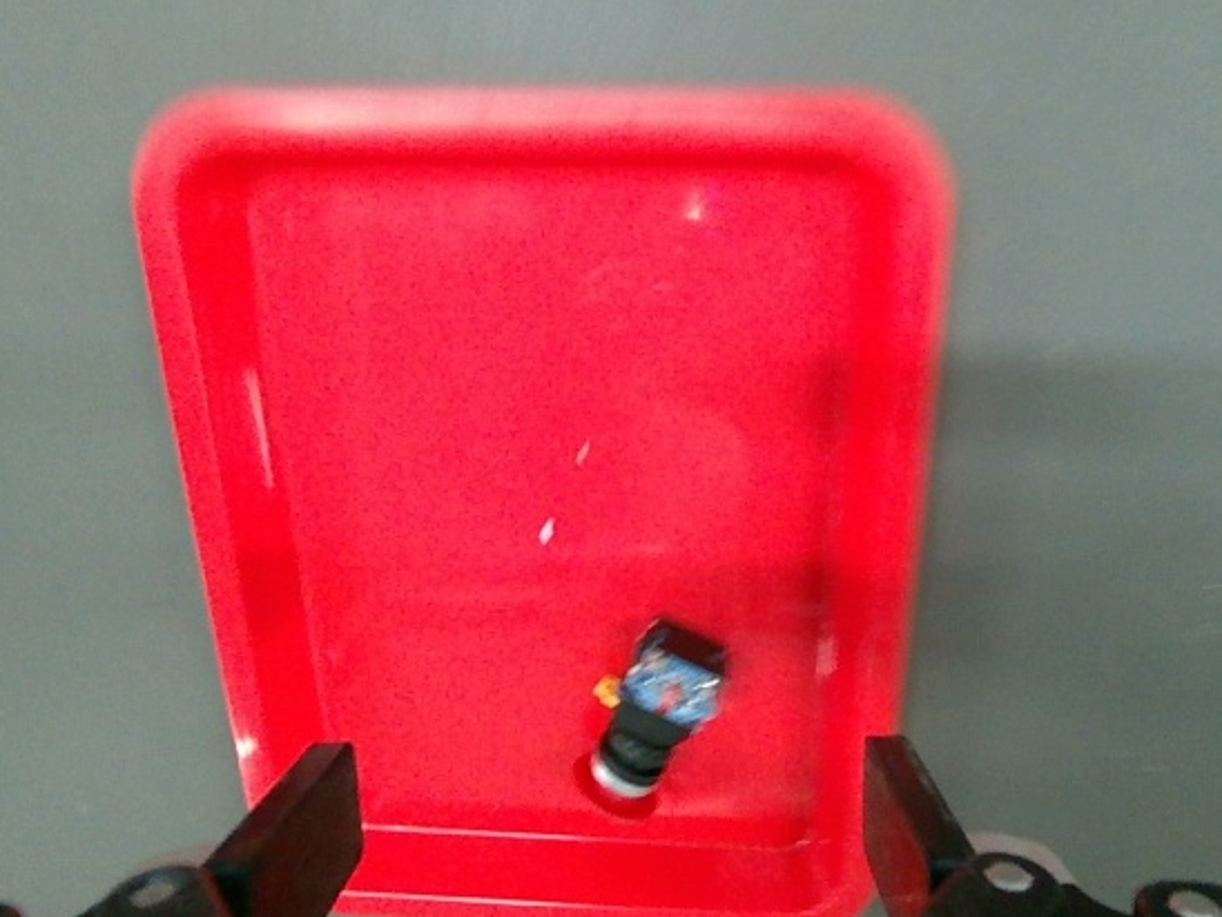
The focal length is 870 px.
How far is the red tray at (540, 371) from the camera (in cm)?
31.8
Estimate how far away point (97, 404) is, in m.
0.335
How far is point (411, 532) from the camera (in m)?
0.342
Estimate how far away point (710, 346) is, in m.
0.309
